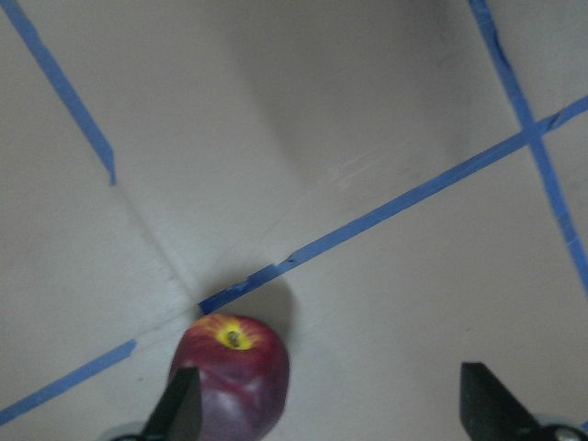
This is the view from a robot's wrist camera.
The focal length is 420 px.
Does the apple lie on the left-hand or right-hand side of the gripper? Return JSON.
Answer:
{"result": "left"}
If the end effector travels 1 in straight along where it's pointed, does it stop short of the apple? Return JSON.
Answer:
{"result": true}
